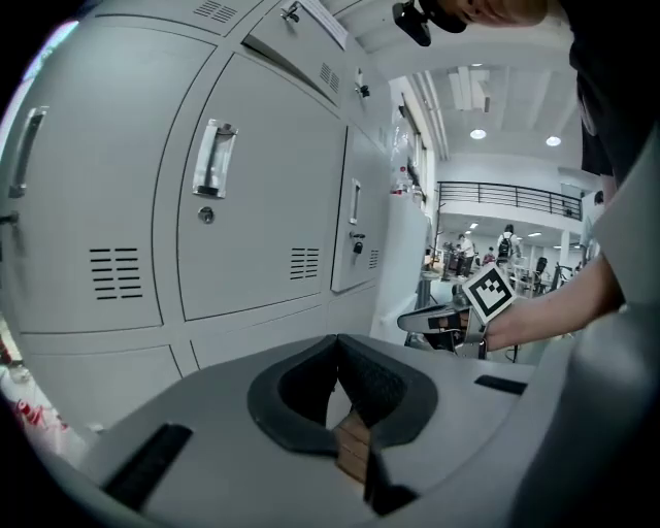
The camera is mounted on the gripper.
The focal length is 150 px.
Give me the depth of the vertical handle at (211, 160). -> About 14.8 centimeters
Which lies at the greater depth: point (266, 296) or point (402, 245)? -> Point (402, 245)
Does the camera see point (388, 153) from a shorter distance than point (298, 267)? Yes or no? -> No
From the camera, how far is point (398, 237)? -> About 57.7 centimeters
